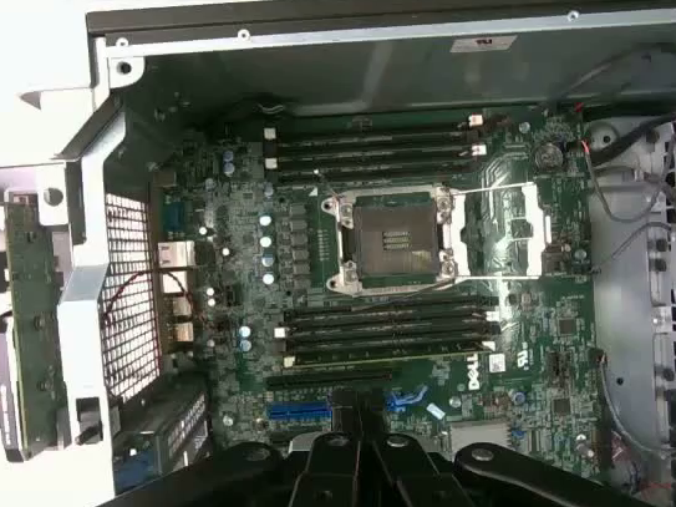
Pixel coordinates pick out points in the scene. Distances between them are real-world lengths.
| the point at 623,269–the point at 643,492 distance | 16.7 cm |
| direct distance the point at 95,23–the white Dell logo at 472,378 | 31.4 cm |
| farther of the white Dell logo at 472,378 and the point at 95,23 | the white Dell logo at 472,378 |
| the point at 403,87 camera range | 30.5 cm |
